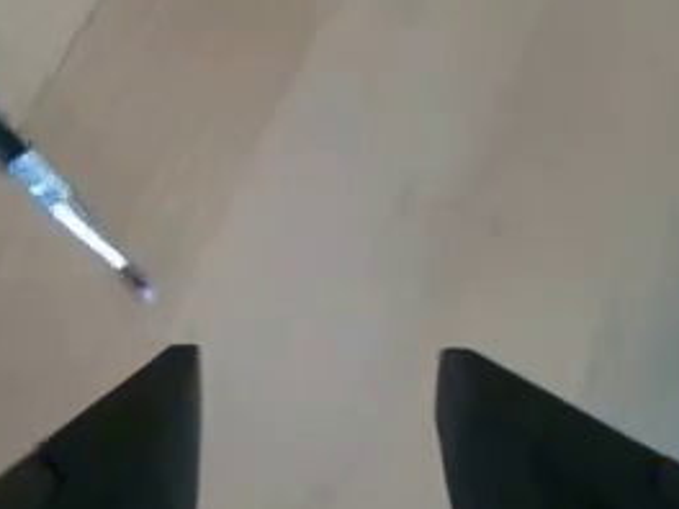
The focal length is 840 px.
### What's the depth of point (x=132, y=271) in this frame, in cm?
17.2 cm

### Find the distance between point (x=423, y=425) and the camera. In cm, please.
19.1 cm

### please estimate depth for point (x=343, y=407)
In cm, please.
18.5 cm

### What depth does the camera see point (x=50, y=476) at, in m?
0.067 m

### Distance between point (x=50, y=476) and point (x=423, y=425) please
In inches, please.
5.2 in

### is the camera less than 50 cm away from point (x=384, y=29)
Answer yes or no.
yes

